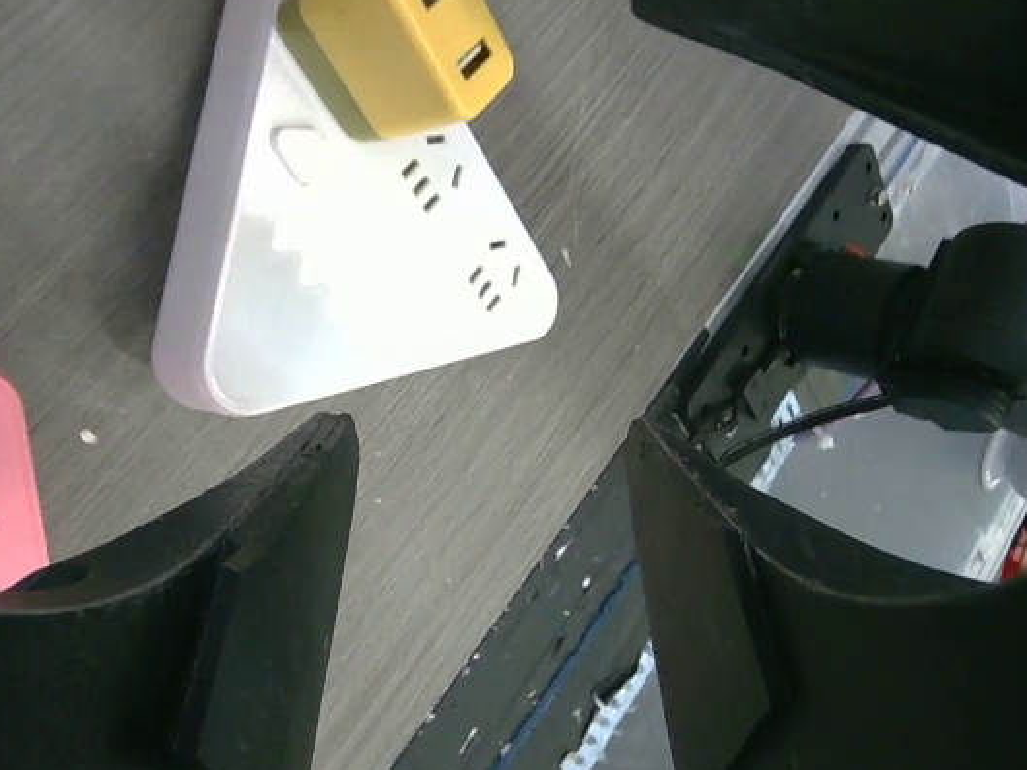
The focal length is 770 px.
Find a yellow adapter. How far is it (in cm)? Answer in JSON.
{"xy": [398, 20], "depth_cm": 16.5}
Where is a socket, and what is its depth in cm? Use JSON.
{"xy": [331, 247], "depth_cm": 20.5}
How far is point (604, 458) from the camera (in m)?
0.359
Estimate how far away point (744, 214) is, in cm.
38.7
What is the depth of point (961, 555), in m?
0.695
